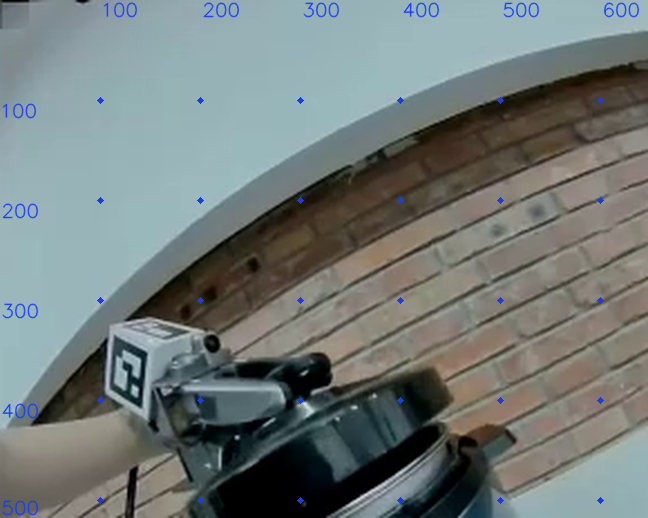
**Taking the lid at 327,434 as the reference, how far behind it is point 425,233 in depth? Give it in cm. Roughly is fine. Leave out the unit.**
44

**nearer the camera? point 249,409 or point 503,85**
point 249,409

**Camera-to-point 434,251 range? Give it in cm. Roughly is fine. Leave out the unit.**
59

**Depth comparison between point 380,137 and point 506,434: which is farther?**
point 380,137

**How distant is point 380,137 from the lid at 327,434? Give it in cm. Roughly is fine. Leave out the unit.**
55

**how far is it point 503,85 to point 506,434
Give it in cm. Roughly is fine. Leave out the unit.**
61

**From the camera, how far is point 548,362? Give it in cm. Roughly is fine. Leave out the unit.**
46

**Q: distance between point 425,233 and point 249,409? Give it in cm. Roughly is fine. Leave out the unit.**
46

